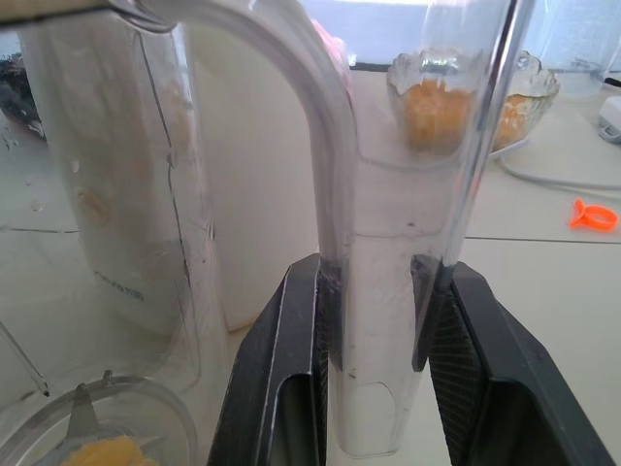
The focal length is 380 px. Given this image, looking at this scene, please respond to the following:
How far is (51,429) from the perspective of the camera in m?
0.112

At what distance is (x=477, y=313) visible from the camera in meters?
0.067

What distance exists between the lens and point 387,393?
89 mm

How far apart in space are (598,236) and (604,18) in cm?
33.9

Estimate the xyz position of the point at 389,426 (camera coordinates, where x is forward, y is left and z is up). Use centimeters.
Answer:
(10.0, -2.2, -5.0)

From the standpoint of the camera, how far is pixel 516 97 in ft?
1.149

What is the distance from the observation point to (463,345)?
0.065m

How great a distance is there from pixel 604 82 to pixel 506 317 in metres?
0.613

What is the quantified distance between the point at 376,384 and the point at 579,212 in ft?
0.915

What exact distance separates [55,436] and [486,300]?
0.123 metres

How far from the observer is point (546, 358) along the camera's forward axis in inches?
2.46

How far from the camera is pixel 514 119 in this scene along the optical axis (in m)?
0.356

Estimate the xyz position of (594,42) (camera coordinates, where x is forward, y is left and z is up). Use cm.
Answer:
(46.6, -35.1, 23.3)

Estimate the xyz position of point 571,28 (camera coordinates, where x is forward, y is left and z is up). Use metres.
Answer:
(0.455, -0.315, 0.244)

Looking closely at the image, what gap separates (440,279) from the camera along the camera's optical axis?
2.69 inches

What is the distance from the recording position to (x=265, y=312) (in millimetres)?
69
